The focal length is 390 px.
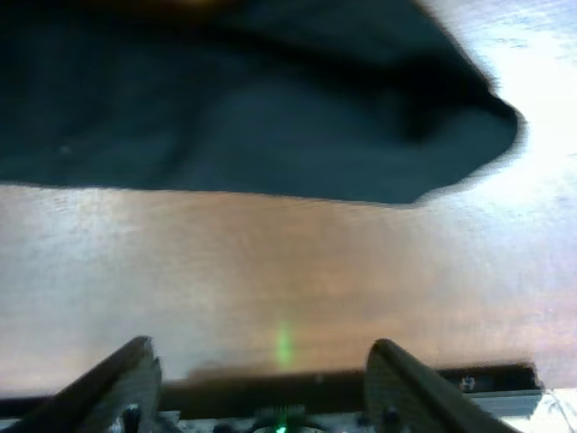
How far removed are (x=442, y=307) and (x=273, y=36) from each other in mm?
195

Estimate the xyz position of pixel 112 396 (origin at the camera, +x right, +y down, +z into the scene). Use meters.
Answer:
(-0.031, 0.032, 0.067)

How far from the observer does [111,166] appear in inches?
6.11

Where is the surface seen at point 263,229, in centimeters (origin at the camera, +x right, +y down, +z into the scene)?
(-1.3, 0.6, 19.8)

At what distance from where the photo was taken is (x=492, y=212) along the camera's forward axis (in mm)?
189

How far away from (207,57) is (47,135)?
70mm

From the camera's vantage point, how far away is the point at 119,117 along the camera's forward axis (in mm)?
138

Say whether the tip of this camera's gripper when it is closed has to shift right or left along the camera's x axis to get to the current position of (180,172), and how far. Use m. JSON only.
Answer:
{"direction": "left", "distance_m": 0.037}

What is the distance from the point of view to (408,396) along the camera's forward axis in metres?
0.073

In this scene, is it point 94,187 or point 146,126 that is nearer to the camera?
point 146,126

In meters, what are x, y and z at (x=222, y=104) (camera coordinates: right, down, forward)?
(-0.023, -0.039, 0.135)

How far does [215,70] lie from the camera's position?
131 millimetres

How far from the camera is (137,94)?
13.5 cm

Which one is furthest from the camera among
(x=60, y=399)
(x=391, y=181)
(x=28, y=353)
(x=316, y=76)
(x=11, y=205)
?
(x=28, y=353)

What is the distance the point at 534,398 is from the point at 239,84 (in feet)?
1.080

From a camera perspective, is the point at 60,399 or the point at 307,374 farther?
the point at 307,374

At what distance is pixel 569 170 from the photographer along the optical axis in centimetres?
17.0

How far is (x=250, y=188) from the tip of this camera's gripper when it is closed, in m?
0.086

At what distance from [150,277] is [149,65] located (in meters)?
0.137

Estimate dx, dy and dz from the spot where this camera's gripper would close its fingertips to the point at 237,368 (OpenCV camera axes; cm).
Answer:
(-3.6, 9.1, 22.6)

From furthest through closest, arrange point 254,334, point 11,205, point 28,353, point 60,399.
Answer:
point 28,353, point 254,334, point 11,205, point 60,399

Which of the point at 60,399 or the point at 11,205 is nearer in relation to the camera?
the point at 60,399

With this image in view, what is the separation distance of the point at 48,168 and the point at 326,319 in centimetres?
18.5

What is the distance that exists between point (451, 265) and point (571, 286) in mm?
75

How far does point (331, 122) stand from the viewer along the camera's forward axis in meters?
0.139

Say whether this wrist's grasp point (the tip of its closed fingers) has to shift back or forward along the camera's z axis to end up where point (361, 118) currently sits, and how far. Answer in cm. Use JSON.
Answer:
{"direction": "forward", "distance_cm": 4.5}

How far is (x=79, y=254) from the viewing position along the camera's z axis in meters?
0.214
